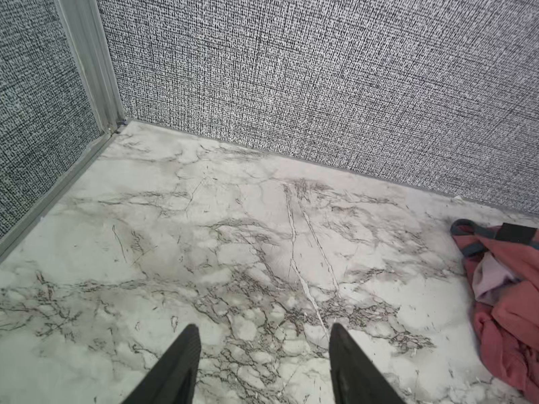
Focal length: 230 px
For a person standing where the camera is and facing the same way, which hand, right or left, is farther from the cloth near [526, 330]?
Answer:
left
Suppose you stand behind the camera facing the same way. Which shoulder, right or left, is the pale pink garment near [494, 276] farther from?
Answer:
left
